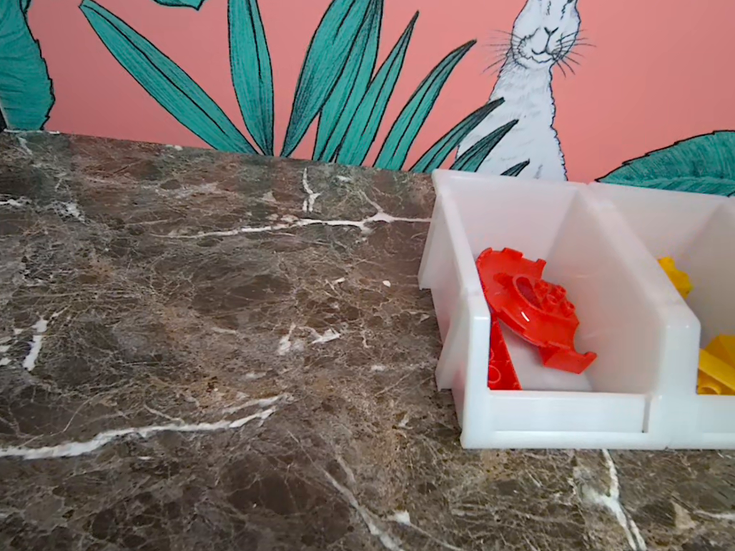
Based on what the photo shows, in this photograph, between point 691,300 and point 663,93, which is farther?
point 663,93

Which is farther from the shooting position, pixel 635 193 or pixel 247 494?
pixel 635 193

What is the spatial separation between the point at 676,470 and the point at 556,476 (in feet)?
0.26

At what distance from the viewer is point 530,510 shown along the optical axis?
254 mm

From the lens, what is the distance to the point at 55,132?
0.51 meters

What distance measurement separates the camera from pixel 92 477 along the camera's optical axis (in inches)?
9.52

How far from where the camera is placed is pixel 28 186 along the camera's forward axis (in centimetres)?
41.0

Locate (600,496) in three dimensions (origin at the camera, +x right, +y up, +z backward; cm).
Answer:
(13.3, -11.8, -26.4)

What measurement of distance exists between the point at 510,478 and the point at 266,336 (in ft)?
0.57

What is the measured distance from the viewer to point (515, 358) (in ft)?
1.09

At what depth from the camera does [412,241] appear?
42.0 centimetres

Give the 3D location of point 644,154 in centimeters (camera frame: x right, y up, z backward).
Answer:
(31.9, 12.8, -55.4)

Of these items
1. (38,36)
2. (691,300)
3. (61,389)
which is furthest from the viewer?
(38,36)

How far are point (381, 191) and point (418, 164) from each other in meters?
0.10

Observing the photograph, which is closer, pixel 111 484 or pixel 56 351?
pixel 111 484

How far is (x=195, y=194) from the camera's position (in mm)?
432

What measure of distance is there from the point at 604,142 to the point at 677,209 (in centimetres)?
19.4

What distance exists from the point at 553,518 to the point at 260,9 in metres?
0.45

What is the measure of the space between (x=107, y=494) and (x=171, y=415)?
0.159ft

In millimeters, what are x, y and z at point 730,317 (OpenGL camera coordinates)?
(274, -31, -355)

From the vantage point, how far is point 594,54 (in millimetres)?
490

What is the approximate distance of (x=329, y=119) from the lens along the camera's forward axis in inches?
20.28

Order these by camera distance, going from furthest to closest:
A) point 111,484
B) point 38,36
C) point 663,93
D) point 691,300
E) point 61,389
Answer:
1. point 663,93
2. point 38,36
3. point 691,300
4. point 61,389
5. point 111,484
